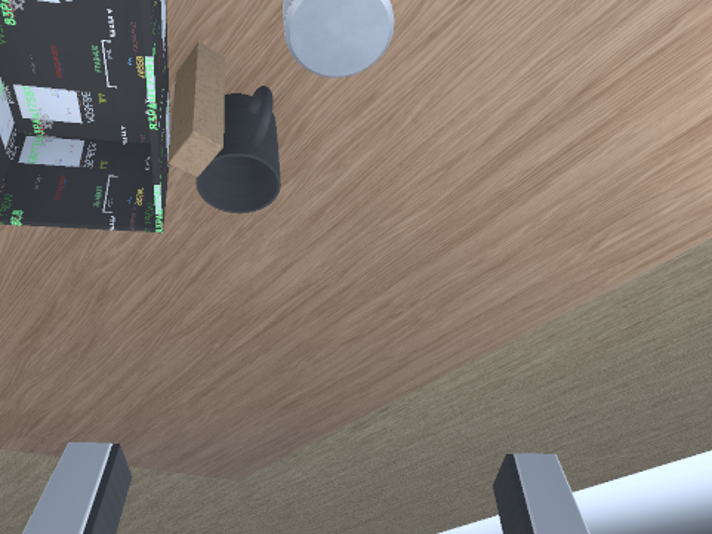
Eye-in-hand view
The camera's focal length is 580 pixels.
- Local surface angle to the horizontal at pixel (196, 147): 0°
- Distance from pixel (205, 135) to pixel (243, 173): 5.5 inches
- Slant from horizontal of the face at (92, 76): 0°
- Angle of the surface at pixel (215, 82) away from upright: 0°
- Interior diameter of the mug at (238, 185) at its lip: 2.7 inches
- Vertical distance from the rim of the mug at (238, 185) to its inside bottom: 3.0 inches
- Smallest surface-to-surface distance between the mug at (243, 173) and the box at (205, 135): 0.6 inches
